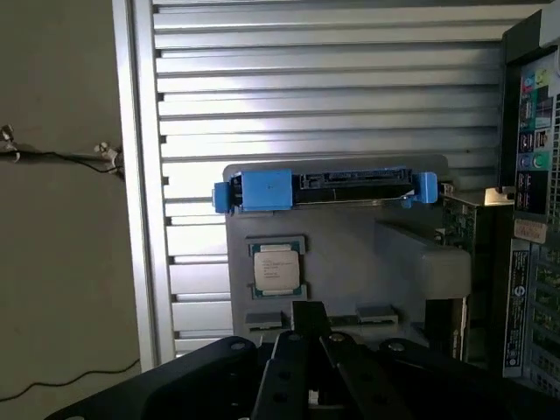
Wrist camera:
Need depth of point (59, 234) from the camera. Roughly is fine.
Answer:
Roughly 112 centimeters from the viewpoint.
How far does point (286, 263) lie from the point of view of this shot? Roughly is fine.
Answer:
32 centimeters from the camera.
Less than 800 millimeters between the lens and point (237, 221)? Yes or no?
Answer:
yes
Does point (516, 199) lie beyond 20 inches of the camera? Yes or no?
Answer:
no
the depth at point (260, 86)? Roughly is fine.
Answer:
That's 32 centimeters.
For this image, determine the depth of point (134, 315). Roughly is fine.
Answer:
Looks like 115 centimeters.
